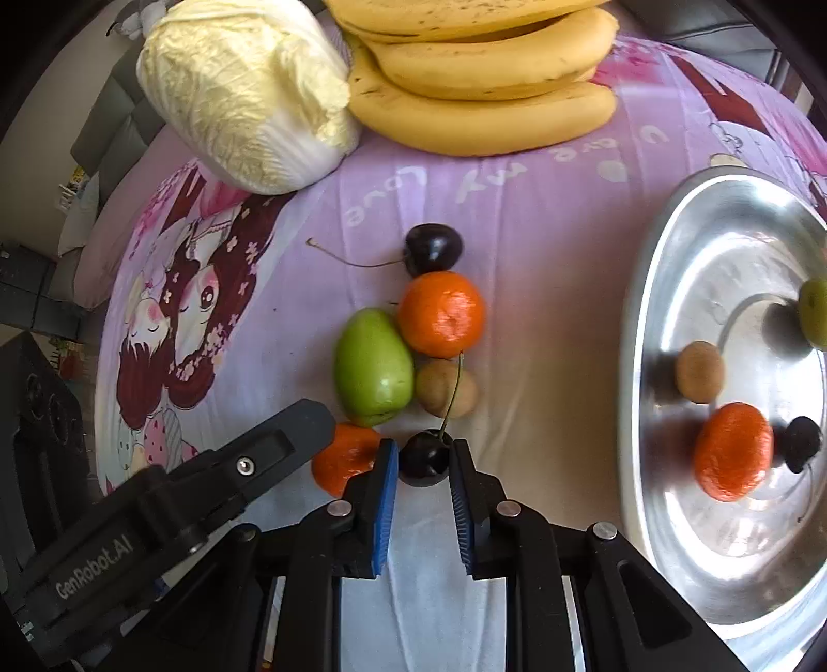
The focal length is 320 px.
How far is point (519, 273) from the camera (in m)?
0.14
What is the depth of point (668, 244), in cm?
9.2
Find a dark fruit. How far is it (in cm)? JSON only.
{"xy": [432, 246], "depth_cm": 13.4}
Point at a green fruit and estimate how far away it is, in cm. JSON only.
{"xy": [371, 360], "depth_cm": 12.6}
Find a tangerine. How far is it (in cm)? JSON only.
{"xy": [440, 316], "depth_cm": 12.5}
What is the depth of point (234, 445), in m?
0.09
